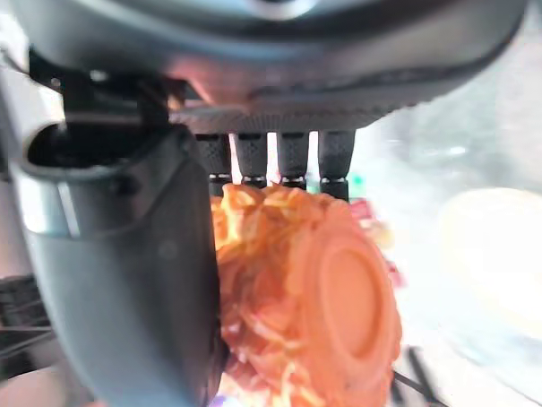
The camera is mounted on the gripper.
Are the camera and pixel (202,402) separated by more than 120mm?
Nope.

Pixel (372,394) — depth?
88mm.

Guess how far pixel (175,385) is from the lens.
60mm.

